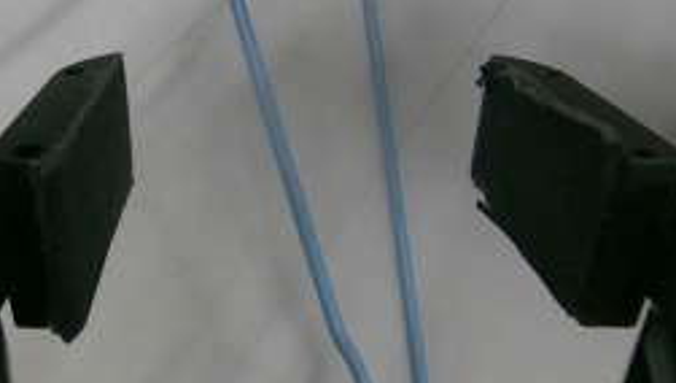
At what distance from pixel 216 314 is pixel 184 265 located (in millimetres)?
19

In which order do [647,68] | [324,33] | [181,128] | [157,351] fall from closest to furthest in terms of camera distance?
[157,351] < [181,128] < [324,33] < [647,68]

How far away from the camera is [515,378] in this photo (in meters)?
0.21

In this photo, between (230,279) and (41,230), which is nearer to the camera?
(41,230)

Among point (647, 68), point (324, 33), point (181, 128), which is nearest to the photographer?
point (181, 128)

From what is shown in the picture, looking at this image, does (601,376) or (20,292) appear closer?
(20,292)

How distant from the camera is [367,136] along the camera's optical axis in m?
0.23

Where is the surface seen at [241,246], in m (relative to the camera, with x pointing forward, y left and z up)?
(0.197, 0.033, -0.019)

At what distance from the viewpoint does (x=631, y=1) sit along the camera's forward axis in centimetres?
30.4

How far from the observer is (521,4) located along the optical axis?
0.28m

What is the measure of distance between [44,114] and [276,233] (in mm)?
125

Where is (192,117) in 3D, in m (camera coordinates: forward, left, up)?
(0.210, 0.054, 0.027)

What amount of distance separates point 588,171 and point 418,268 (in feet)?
0.43

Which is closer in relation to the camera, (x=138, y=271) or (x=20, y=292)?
(x=20, y=292)

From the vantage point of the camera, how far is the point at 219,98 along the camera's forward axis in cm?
21.6

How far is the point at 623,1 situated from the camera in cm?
30.2

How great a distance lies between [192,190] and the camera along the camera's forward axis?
199 millimetres

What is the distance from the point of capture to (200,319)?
0.603 feet

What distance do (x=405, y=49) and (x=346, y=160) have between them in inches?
2.46

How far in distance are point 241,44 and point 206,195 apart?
0.220 feet

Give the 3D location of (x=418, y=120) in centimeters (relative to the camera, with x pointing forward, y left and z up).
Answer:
(24.0, -3.2, 2.9)

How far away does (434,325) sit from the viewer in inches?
8.19

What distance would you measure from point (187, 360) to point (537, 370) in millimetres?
119
